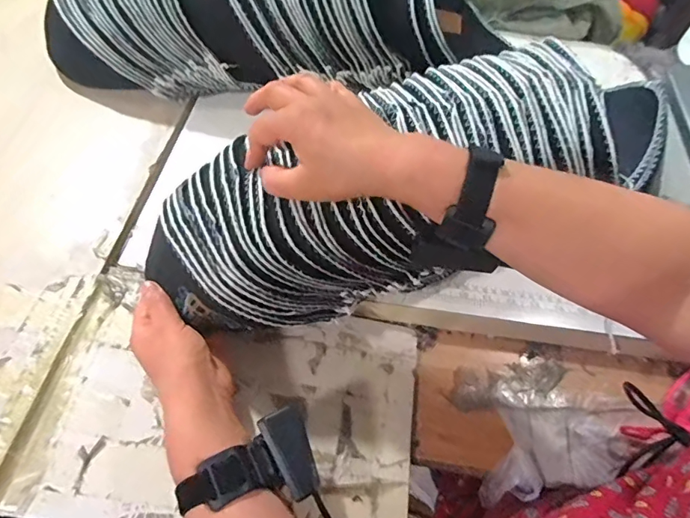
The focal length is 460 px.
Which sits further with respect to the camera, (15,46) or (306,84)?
(15,46)

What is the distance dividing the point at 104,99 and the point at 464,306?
52.6 cm

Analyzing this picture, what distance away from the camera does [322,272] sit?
1.311 ft

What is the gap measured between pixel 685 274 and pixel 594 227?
0.198 ft

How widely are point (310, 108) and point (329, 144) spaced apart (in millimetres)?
36

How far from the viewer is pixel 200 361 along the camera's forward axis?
0.394 metres

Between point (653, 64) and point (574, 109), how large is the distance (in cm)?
41.1

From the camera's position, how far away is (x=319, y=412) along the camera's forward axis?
44.0 cm

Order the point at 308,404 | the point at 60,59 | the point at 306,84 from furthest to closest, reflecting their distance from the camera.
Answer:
the point at 60,59, the point at 308,404, the point at 306,84

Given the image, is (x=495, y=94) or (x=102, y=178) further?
(x=102, y=178)

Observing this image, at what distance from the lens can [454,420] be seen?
450 millimetres

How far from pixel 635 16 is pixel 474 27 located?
2.896ft

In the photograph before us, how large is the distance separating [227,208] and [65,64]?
1.354 ft

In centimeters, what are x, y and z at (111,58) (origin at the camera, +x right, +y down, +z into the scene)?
(-28.2, -24.2, 57.8)

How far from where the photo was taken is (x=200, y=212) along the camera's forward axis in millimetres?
403

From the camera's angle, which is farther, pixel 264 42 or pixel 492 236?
pixel 264 42

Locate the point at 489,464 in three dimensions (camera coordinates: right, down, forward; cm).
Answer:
(13.8, 19.5, 42.8)

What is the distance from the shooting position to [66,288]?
0.468 metres

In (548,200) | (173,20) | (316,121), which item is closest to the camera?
(548,200)

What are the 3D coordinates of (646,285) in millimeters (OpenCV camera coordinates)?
(201, 18, 299)

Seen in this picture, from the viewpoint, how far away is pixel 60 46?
627 millimetres

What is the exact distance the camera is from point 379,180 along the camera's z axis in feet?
1.099

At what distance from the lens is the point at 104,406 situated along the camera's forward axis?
42.3 cm
